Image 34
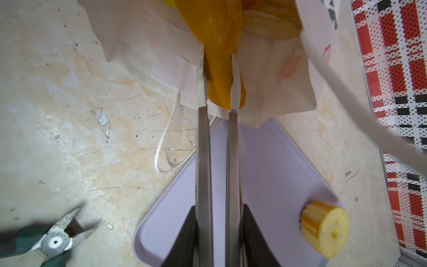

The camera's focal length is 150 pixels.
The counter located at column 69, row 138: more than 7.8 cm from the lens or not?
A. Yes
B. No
A
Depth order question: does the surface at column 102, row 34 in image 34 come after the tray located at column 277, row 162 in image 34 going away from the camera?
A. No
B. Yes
A
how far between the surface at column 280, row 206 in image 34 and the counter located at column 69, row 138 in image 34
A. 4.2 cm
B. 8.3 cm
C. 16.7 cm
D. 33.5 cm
D
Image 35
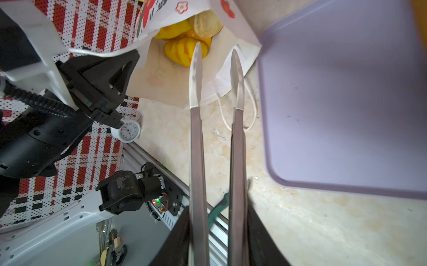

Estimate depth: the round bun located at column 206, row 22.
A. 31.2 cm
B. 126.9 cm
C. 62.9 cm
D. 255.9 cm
A
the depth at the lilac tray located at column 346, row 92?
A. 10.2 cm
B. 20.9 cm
B
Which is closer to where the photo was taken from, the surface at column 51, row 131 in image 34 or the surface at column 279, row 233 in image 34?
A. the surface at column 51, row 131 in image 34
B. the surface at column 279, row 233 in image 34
A
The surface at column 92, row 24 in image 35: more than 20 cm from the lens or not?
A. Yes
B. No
A
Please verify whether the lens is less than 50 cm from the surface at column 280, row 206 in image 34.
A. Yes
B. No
A
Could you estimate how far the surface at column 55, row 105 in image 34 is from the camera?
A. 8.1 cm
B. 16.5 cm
B
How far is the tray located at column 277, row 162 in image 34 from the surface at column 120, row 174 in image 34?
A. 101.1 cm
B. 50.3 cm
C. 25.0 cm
C
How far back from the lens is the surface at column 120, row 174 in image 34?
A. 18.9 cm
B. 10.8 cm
A
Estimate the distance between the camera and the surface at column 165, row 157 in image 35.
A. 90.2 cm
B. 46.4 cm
B
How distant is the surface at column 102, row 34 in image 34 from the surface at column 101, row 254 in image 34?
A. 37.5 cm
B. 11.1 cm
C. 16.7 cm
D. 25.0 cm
D
